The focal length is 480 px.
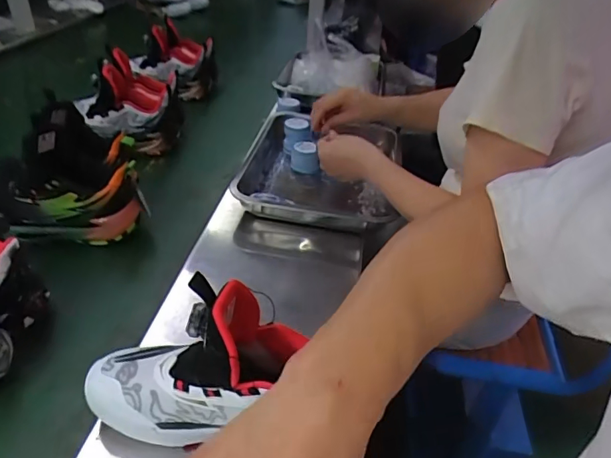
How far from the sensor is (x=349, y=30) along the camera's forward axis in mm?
1427

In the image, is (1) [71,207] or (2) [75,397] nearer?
(2) [75,397]

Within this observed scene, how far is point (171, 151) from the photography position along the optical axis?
0.940 m

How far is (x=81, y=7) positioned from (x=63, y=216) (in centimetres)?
151.8

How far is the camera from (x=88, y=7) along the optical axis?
1.820 metres

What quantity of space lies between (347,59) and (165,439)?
939 millimetres

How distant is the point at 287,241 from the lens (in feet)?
2.400

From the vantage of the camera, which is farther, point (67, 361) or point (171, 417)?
point (67, 361)

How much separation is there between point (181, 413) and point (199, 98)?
36.82 inches

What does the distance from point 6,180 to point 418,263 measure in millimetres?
625

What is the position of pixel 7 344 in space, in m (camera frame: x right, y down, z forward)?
(-0.308, 0.119, 0.493)

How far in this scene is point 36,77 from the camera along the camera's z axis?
116.2 centimetres

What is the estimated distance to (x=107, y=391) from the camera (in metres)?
0.419

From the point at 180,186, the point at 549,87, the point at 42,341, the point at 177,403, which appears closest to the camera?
the point at 177,403

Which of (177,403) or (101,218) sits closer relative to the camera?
(177,403)

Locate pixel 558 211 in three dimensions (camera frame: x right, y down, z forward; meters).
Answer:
(0.161, -0.011, 0.303)

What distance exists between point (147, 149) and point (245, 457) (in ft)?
2.470

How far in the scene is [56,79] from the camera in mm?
1197

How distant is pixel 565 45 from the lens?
1.625ft

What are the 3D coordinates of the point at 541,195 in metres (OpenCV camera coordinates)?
(0.160, -0.023, 0.323)

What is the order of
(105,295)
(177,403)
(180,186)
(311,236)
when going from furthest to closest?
(180,186) > (311,236) > (105,295) > (177,403)

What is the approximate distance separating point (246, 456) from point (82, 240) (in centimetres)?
55.0

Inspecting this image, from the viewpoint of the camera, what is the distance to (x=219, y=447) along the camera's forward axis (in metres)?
0.255
